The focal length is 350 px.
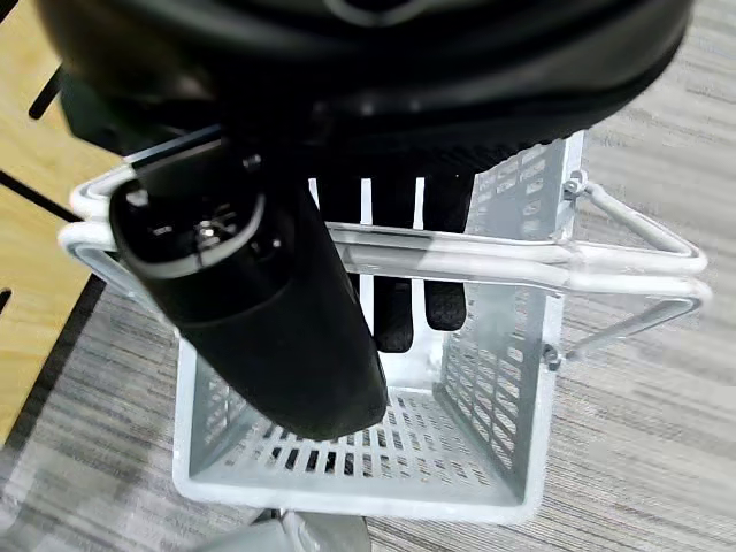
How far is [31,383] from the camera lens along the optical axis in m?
0.519

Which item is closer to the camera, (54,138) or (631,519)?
(54,138)

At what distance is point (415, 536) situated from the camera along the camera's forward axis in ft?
1.721

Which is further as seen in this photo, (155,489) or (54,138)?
(155,489)

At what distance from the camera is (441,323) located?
0.479 feet

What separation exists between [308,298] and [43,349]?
0.660 m

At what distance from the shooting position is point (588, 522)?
0.512m

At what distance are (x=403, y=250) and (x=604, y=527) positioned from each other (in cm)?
64.4

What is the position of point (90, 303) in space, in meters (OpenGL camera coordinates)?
(-0.504, -0.029, -0.634)

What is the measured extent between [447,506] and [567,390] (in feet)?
1.341

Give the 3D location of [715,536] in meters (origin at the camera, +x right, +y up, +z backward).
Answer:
(0.516, -0.368, -0.494)

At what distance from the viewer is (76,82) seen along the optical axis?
0.156 feet

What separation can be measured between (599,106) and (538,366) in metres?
0.222

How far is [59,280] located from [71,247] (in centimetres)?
50.5

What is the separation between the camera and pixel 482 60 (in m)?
0.049

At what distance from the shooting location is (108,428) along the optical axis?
0.576 m

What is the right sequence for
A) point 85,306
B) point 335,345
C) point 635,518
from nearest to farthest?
1. point 335,345
2. point 635,518
3. point 85,306

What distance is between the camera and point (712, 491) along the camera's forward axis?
1.676 feet

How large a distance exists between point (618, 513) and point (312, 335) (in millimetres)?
669

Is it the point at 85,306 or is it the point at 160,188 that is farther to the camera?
the point at 85,306

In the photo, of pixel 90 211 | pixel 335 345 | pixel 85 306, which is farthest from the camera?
pixel 85 306

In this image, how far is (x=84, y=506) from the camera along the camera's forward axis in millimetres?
546

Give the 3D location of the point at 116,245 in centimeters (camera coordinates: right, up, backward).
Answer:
(-4.5, 0.8, -6.3)
